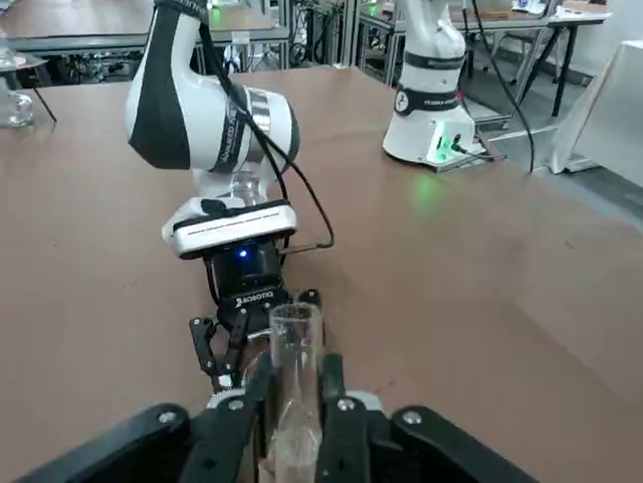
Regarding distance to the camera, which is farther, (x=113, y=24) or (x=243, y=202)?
(x=113, y=24)

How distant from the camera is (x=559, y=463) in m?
0.36

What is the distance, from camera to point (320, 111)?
1.02m

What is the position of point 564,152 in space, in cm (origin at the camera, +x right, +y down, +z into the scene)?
(150.8, -59.1, 242.2)

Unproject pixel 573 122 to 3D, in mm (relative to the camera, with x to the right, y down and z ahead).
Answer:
(1518, -757, 2348)

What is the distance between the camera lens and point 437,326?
0.49 meters

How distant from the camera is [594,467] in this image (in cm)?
36.4

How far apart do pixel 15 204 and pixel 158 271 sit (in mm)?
317

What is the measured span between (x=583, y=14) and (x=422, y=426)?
362.0 centimetres

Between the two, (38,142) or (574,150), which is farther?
(574,150)

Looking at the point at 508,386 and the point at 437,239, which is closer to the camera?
the point at 508,386

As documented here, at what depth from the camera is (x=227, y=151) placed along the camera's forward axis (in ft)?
1.30

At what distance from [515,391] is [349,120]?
2.472ft

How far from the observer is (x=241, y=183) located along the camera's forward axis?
43.9 cm

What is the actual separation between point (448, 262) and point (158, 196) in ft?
1.63

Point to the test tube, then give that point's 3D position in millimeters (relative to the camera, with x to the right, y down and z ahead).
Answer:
(294,352), at (-10, 38, 139)

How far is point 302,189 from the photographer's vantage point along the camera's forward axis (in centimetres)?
71.9

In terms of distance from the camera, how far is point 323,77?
4.107ft
